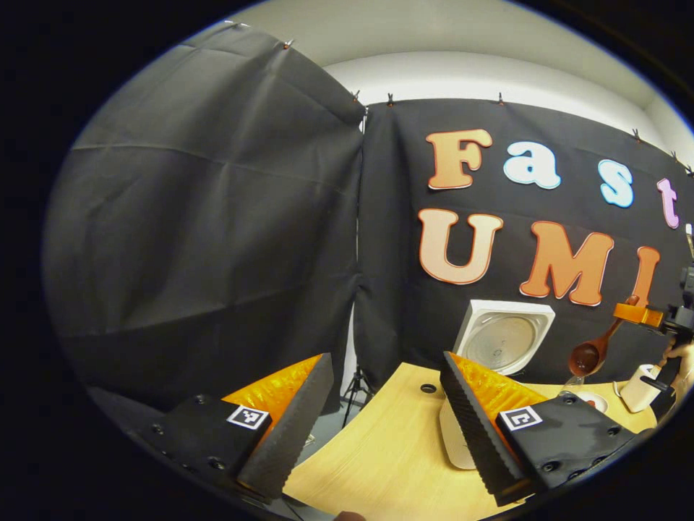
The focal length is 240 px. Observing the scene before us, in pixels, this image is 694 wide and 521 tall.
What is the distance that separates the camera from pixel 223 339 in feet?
1.666

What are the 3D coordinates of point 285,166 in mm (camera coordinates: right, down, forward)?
(-196, -315, 630)

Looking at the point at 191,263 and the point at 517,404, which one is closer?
the point at 517,404

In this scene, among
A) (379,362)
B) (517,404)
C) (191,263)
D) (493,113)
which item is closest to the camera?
(517,404)

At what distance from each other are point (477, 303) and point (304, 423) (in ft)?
1.447

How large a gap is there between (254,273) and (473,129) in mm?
1016

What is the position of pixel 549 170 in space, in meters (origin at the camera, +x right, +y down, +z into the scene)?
(0.735, -0.396, 0.549)

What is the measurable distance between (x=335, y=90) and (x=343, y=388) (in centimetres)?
174.3

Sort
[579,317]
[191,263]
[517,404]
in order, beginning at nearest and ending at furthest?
[517,404]
[191,263]
[579,317]

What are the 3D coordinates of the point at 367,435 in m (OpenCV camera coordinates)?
(0.025, 0.497, 0.424)

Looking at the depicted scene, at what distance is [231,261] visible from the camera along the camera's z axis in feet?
1.719

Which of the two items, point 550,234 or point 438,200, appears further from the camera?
point 438,200

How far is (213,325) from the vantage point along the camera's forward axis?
1.585 feet

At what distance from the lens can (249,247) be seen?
1.852ft

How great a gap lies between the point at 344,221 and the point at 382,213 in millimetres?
174

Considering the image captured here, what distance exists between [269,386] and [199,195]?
1.628 ft

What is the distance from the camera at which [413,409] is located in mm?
538

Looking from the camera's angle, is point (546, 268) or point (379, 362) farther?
point (379, 362)

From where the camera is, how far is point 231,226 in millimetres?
513

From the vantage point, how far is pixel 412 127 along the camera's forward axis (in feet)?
2.858

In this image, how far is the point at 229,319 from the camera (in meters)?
0.526

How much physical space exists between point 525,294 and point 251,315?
2.912 ft

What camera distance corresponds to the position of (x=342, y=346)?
104.6 centimetres
